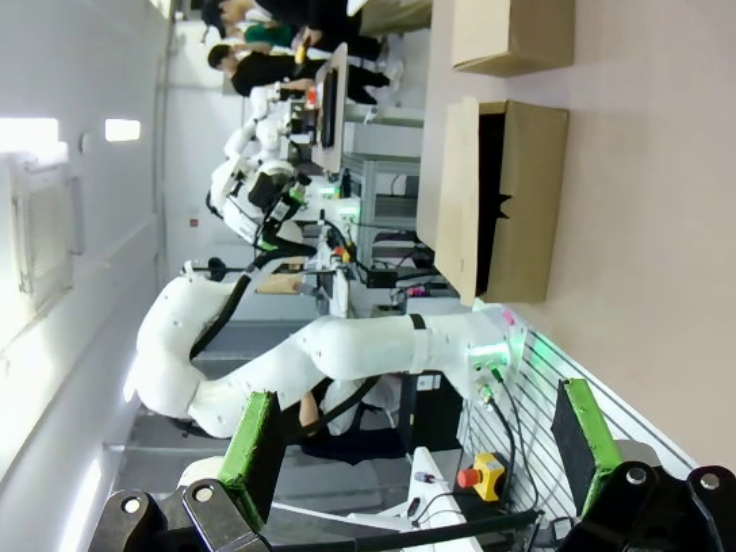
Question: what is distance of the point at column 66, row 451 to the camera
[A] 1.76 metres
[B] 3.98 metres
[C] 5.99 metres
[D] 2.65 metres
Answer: [D]

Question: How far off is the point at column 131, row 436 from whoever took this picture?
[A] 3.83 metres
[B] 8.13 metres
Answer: [A]

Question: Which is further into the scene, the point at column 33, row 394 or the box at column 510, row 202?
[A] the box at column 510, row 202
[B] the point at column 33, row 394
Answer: [B]

